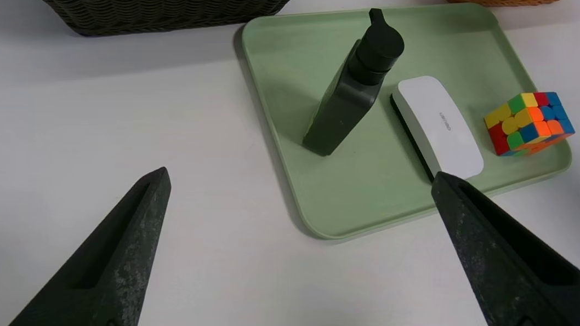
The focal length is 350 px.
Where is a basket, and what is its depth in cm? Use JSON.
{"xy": [99, 13], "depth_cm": 32.5}
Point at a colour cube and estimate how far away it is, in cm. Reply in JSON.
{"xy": [528, 125], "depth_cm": 39.0}
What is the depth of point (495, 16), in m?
0.504
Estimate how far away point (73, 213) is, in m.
0.303
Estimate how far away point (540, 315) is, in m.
0.073
